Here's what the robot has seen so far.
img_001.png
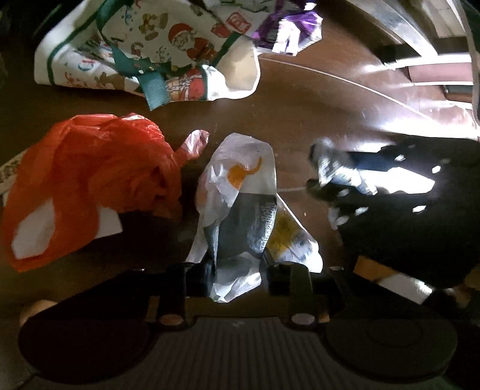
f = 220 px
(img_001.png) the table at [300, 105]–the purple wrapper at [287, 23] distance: 10.3 cm
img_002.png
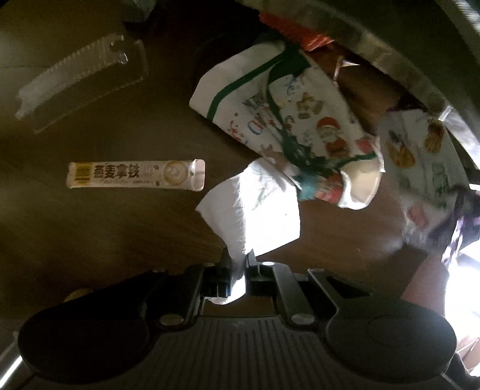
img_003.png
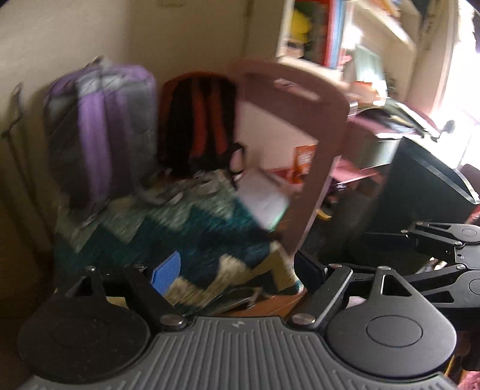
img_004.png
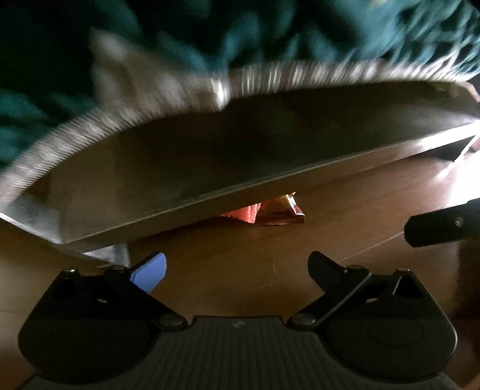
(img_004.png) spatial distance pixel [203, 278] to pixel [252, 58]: 21.5 cm
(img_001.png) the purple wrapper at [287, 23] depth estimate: 15.5 cm
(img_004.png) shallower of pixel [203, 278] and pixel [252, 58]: pixel [252, 58]
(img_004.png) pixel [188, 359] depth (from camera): 4.3 cm
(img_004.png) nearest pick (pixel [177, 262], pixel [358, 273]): pixel [358, 273]
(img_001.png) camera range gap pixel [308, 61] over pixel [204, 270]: 13.2 cm
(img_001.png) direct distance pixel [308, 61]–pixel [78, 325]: 30.9 cm
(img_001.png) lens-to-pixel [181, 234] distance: 23.0 cm
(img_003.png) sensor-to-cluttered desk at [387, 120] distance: 48.1 cm
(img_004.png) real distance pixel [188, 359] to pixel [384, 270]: 24.1 cm
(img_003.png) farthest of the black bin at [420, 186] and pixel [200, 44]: pixel [200, 44]
